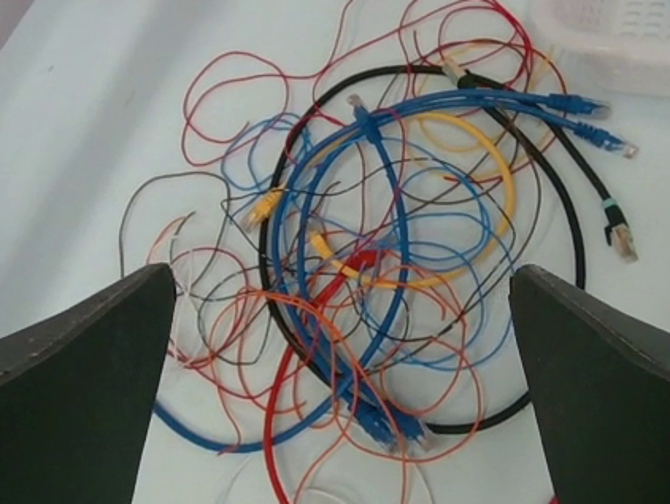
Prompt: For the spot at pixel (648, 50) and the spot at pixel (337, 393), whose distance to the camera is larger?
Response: The spot at pixel (337, 393).

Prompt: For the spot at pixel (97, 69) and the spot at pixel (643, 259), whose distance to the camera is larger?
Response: The spot at pixel (97, 69).

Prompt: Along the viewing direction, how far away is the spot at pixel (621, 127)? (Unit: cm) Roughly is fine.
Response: 43 cm.

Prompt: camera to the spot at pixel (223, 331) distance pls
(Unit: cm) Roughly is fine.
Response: 49 cm.

